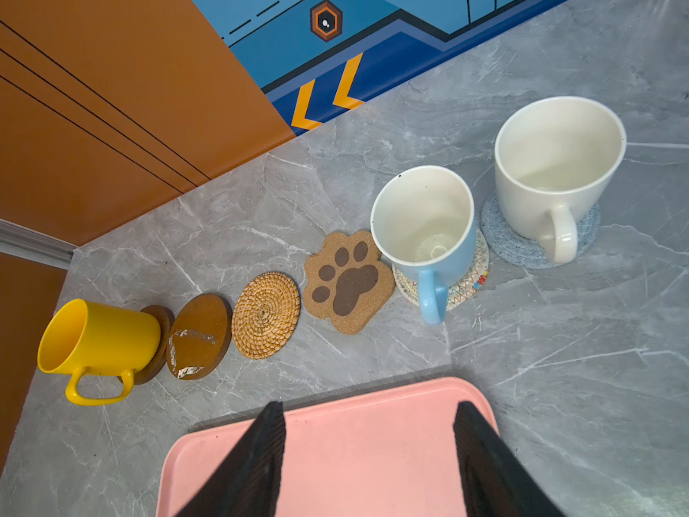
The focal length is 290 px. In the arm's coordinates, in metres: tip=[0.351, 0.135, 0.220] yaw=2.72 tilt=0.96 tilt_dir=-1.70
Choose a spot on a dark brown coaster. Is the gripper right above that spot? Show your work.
Dark brown coaster: pixel (201, 329)
Where the gripper would land: (456, 401)
Gap right in the picture ≈ -0.332 m
Gap up in the picture ≈ 0.086 m
Picture right, in the arm's axes = (cos(yaw), sin(yaw)) = (cos(2.72), sin(2.72)) = (-0.912, 0.409)
Picture up, in the arm's axes = (-sin(yaw), cos(yaw)) = (-0.409, -0.912)
Move = gap right · picture right + gap up · picture up = -0.332 · (-0.912, 0.409) + 0.086 · (-0.409, -0.912) = (0.268, -0.214) m
New position = tip + move = (0.351, 0.135) + (0.268, -0.214) = (0.619, -0.079) m
Distance to move = √(0.268² + (-0.214)²) = 0.343 m
Lined up (within 0.02 m)? 0.343 ≥ 0.02, so no
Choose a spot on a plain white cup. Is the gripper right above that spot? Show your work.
Plain white cup: pixel (560, 142)
Where the gripper would land: (456, 401)
Gap right in the picture ≈ 0.119 m
Gap up in the picture ≈ 0.186 m
Picture right, in the arm's axes = (cos(yaw), sin(yaw)) = (cos(2.72), sin(2.72)) = (-0.912, 0.409)
Picture up, in the arm's axes = (-sin(yaw), cos(yaw)) = (-0.409, -0.912)
Move = gap right · picture right + gap up · picture up = 0.119 · (-0.912, 0.409) + 0.186 · (-0.409, -0.912) = (-0.185, -0.121) m
New position = tip + move = (0.351, 0.135) + (-0.185, -0.121) = (0.166, 0.014) m
Distance to move = √((-0.185)² + (-0.121)²) = 0.221 m
Lined up (within 0.02 m)? 0.221 ≥ 0.02, so no
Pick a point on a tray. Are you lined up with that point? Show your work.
Tray: pixel (370, 460)
Where the gripper would land: (456, 401)
Gap right in the picture ≈ -0.084 m
Gap up in the picture ≈ -0.047 m
Picture right, in the arm's axes = (cos(yaw), sin(yaw)) = (cos(2.72), sin(2.72)) = (-0.912, 0.409)
Picture up, in the arm's axes = (-sin(yaw), cos(yaw)) = (-0.409, -0.912)
Move = gap right · picture right + gap up · picture up = -0.084 · (-0.912, 0.409) + (-0.047) · (-0.409, -0.912) = (0.096, 0.009) m
New position = tip + move = (0.351, 0.135) + (0.096, 0.009) = (0.447, 0.144) m
Distance to move = √(0.096² + 0.009²) = 0.096 m
Lined up (within 0.02 m)? 0.096 ≥ 0.02, so no
